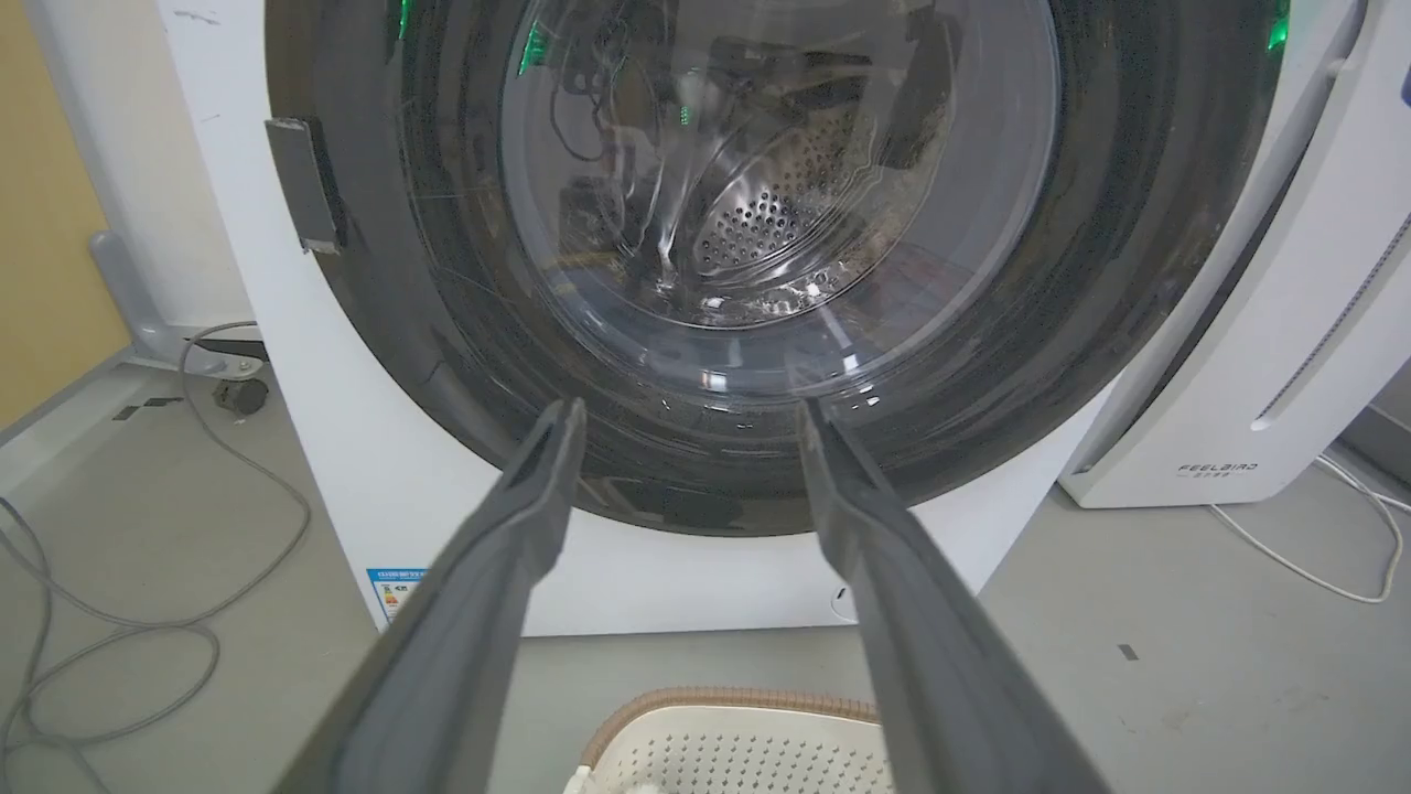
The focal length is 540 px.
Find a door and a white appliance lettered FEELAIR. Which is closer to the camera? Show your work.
Door: at (440, 277), depth: about 29.2 cm
White appliance lettered FEELAIR: at (1268, 330), depth: about 59.8 cm
Comparison: 29.2 < 59.8
Closer: door
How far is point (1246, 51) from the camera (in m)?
0.235
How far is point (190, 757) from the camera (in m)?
0.441
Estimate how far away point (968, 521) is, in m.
0.495
